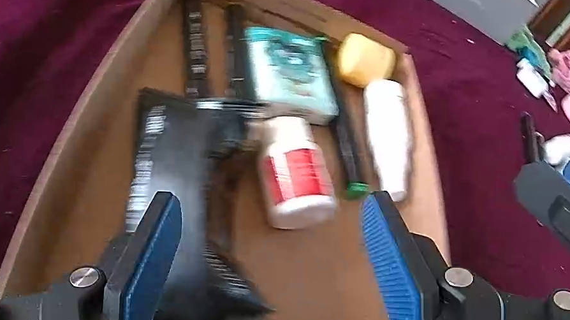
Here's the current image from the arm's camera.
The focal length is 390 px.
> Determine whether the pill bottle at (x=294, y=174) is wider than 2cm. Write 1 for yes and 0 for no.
1
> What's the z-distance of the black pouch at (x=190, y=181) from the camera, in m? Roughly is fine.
The camera is 0.16m from the black pouch at (x=190, y=181).
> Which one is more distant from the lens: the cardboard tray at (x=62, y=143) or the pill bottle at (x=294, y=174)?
The pill bottle is deeper.
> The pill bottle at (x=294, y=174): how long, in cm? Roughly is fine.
Looks like 6cm.
